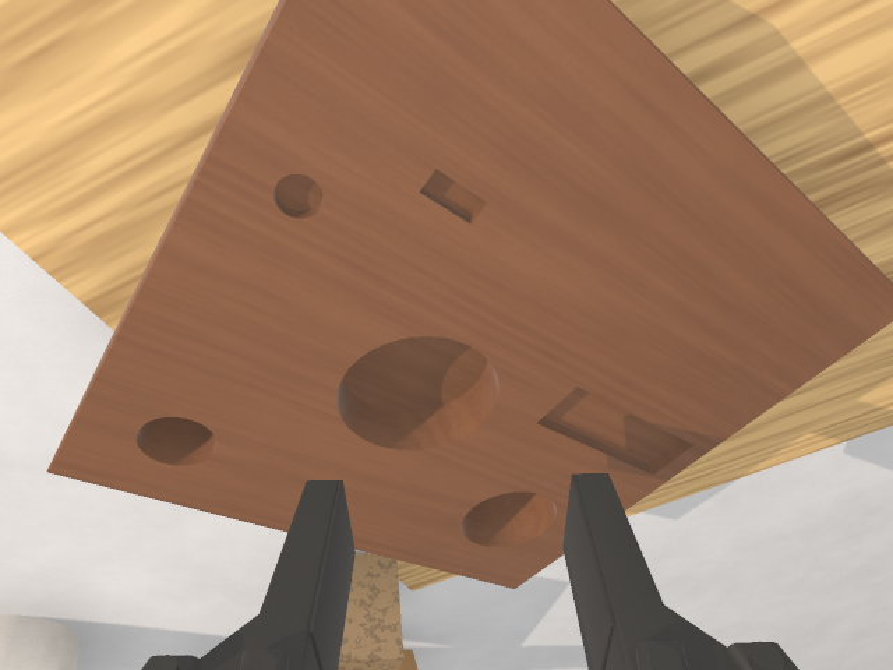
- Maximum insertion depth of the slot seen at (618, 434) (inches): 0.2 inches
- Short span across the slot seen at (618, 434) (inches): 0.8 inches
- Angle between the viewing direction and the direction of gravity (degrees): 41°
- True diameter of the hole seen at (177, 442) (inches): 0.9 inches
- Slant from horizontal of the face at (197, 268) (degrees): 0°
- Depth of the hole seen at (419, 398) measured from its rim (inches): 0.7 inches
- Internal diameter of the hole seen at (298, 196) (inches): 0.4 inches
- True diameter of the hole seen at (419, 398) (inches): 1.9 inches
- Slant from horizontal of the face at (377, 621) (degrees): 90°
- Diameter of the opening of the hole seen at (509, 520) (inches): 1.5 inches
